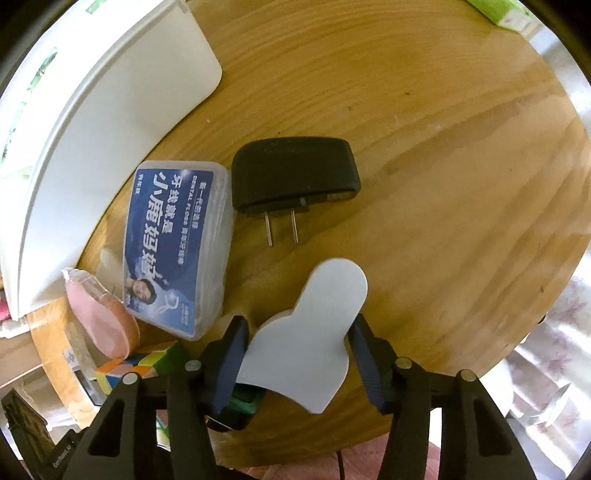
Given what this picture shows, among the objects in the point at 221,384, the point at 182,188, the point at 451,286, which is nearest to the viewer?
the point at 221,384

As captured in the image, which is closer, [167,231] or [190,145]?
[167,231]

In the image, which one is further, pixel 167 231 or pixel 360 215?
pixel 360 215

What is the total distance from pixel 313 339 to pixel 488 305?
130 mm

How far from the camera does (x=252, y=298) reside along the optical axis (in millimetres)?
131

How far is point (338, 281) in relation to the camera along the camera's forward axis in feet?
0.35

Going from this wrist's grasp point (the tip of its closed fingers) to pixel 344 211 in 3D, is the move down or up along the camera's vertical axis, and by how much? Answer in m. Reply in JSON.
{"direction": "up", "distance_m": 0.064}

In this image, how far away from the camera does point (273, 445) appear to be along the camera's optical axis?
14.6cm

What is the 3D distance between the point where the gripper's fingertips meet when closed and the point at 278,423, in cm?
9.0

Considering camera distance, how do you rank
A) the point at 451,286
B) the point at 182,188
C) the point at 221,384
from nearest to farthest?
the point at 221,384 < the point at 182,188 < the point at 451,286

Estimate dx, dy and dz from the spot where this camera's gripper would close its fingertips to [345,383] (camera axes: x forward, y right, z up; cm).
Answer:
(0.4, 2.9, -4.4)

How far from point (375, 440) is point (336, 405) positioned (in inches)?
2.35

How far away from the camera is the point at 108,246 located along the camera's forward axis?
0.13m

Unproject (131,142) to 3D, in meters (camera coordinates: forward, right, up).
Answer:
(0.112, -0.118, 0.083)

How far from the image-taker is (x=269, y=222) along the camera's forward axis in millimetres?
124

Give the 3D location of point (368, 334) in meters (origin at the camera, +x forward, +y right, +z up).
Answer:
(0.099, 0.032, -0.034)

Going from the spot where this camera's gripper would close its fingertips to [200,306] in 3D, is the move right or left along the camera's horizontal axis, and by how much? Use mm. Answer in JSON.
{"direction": "left", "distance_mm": 48}

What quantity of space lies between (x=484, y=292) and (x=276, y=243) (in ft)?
0.48

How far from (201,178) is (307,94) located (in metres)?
0.09

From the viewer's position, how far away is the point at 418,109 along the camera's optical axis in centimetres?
10.9

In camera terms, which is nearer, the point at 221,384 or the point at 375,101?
the point at 221,384

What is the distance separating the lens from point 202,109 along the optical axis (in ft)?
0.39

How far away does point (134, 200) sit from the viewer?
98 mm

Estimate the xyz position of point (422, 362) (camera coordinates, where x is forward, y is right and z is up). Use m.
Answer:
(0.128, 0.083, -0.069)

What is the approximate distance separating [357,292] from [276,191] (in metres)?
0.06

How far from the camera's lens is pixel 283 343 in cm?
10.9

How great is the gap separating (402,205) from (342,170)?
0.146ft
